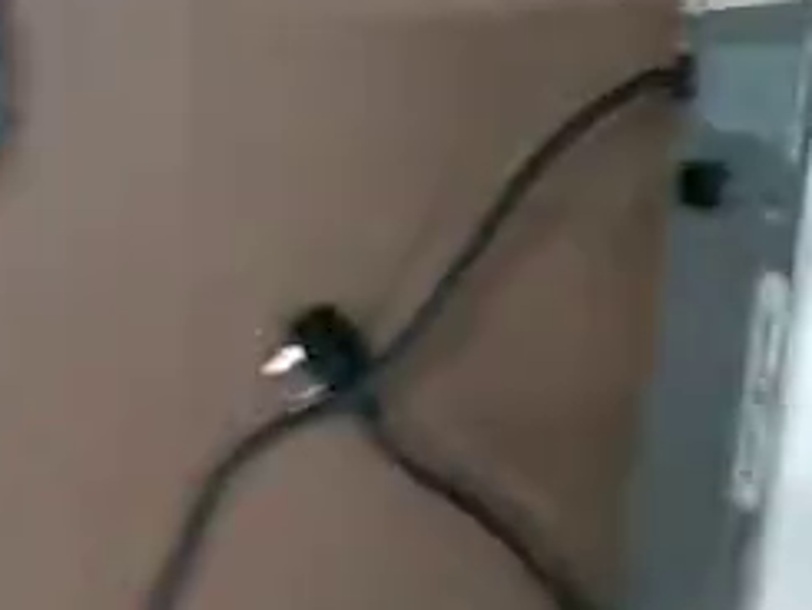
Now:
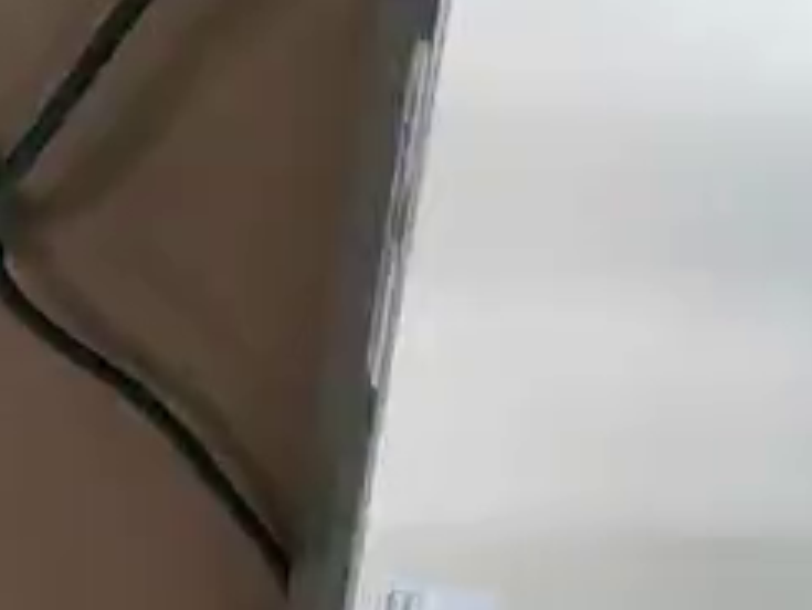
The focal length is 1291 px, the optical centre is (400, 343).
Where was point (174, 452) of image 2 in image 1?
[503, 559]
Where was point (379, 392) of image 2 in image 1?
[761, 513]
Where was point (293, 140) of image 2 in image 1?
[593, 310]
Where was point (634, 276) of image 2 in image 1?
out of view
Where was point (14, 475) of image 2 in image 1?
[378, 583]
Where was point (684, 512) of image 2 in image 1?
out of view
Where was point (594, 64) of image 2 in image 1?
out of view
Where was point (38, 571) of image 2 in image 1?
out of view
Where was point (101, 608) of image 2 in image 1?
out of view
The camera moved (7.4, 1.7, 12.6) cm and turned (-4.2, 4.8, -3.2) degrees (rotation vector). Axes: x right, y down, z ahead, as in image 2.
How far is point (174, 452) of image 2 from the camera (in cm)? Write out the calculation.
Match in image 1: (503, 559)
Lens distortion: small
Without the rotation = (503, 559) rotated by (4.2, -4.8, 3.2) degrees = (385, 465)
Parallax in x = 385 - 174 = 211 px
Pixels from centre = 385 - 400 = -15 px
Depth = (focal length · move right - pixels from centre · move ahead) / parallax = (1291 · 7.4 - (-15) · 12.6) / 211 = (9553.4 - (-189)) / 211 = 9742.4 / 211 = 46.2 cm
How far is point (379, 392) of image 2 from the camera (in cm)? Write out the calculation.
Match in image 1: (761, 513)
Lens distortion: small
Without the rotation = (761, 513) rotated by (4.2, -4.8, 3.2) degrees = (638, 431)
Parallax in x = 638 - 379 = 259 px
Pixels from centre = 638 - 400 = 238 px
Depth = (focal length · move right - pixels from centre · move ahead) / parallax = (1291 · 7.4 - 238 · 12.6) / 259 = (9553.4 - 2998.8) / 259 = 6554.6 / 259 = 25.3 cm
